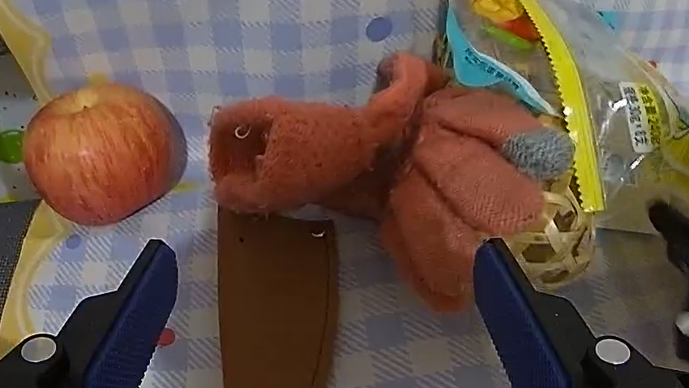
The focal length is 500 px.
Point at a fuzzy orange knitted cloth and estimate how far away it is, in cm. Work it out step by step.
Pixel: (414, 162)
Edges: (258, 99), (524, 228)
Size in the image = √((524 − 258)² + (228 − 99)²) = 296 px
True size ≈ 10.6 cm
Distance from the camera = focal length × true size / size in the image = 500 × 10.6 / 296 = 17.9 cm
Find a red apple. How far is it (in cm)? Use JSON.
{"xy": [104, 148], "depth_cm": 22.2}
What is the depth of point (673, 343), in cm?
17.0
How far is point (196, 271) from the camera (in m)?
0.226
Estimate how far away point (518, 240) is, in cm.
16.3
